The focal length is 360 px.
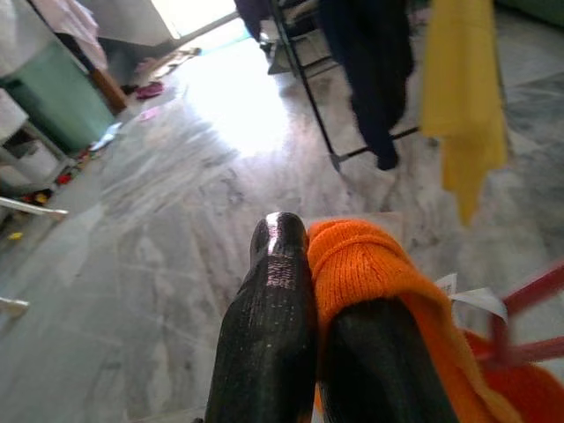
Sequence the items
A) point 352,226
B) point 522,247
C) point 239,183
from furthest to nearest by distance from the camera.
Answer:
point 239,183, point 522,247, point 352,226

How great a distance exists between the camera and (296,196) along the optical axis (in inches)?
46.71

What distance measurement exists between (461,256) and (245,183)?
2.543 feet

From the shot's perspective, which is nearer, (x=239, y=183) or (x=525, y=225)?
(x=525, y=225)

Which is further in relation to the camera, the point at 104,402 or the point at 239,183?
the point at 239,183

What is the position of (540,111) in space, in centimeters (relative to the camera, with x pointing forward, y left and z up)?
(106.2, -77.1, 29.5)

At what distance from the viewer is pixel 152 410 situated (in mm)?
861

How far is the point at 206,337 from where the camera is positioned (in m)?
0.945

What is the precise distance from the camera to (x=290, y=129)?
4.812ft

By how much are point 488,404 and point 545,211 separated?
0.970m

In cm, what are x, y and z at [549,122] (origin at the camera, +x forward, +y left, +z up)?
(102.6, -77.1, 25.4)

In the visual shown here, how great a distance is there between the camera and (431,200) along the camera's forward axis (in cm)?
98.6

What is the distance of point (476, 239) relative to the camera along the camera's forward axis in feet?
2.873

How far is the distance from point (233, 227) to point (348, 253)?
113.9 centimetres

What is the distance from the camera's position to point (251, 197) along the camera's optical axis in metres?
1.263

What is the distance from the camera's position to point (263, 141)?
1.477m

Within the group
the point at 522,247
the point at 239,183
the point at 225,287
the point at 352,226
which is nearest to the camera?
the point at 352,226

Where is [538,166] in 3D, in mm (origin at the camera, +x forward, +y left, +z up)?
(946, -680, 116)

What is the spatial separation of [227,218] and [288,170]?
0.915ft

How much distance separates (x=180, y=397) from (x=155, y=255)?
0.522 m

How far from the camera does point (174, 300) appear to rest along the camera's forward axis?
1068mm

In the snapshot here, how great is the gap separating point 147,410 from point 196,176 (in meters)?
0.882
